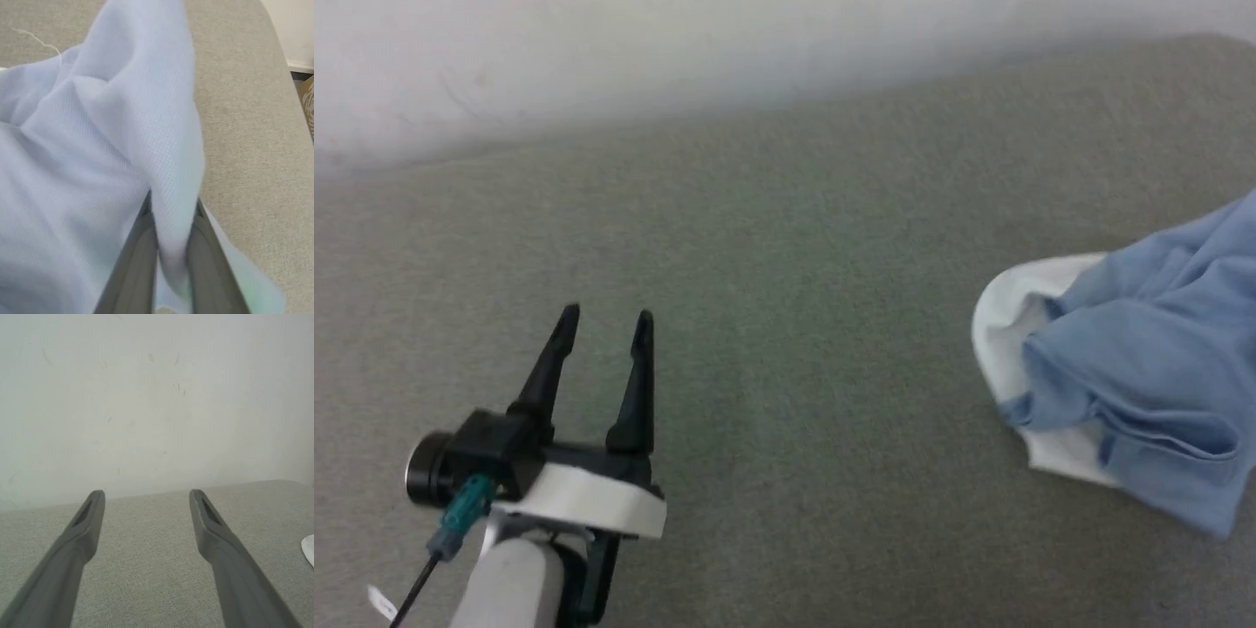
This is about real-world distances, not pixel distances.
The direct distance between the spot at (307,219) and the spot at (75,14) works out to 31.1 cm.
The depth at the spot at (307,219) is 20.3 cm.
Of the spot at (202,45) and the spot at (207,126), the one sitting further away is the spot at (202,45).
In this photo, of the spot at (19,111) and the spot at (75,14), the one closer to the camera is the spot at (19,111).
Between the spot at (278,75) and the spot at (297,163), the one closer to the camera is the spot at (297,163).
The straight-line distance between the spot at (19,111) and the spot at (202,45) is 20.1 cm.
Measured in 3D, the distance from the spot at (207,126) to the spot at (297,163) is 10.7 cm.
